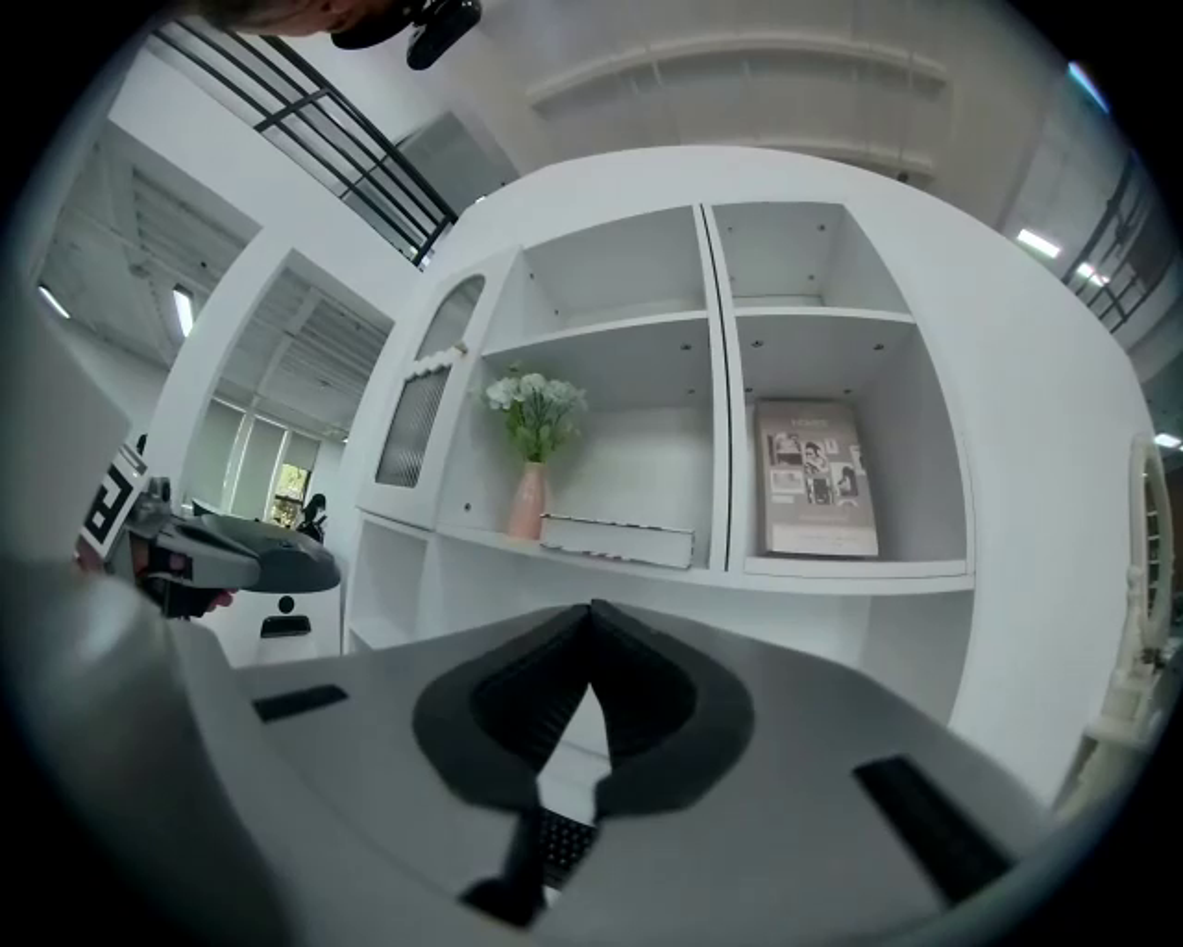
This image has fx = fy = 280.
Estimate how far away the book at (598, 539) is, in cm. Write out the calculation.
Actual size ≈ 15.9 cm
Endpoints: (542, 533), (691, 551)
Size in pixels = √((691 - 542)² + (551 - 533)²) = 150 px
Distance from the camera = focal length × actual size / size in pixels = 280 × 15.9 / 150 = 29.7 cm
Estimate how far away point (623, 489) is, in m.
0.544
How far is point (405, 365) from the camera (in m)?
0.569
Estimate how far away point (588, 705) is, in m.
0.458
